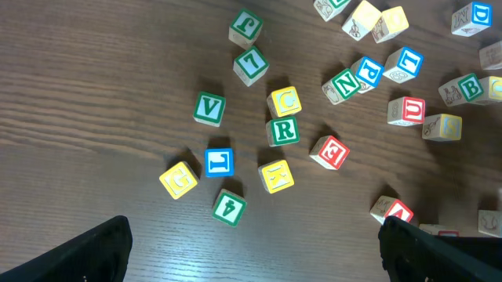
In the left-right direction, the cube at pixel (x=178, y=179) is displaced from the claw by 7.9cm to the left.
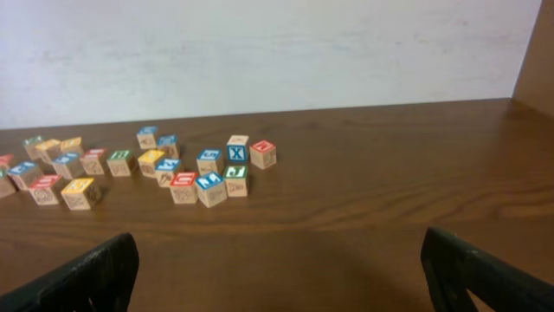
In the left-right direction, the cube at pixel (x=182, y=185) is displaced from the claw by 12.0cm to the left.
